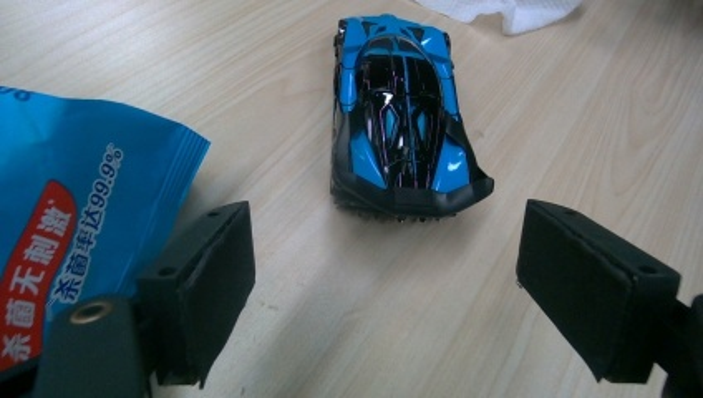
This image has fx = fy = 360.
the point at <352, 372> range from camera - 14.0 cm.
farther one between the point at <226, 223> and the point at <335, 300> - The point at <335, 300>.
the point at <566, 272> or the point at <412, 213> farther away - The point at <412, 213>.
the point at <256, 370> camera distance - 13.7 cm.
sensor-to-point at <678, 146> distance - 22.5 cm.
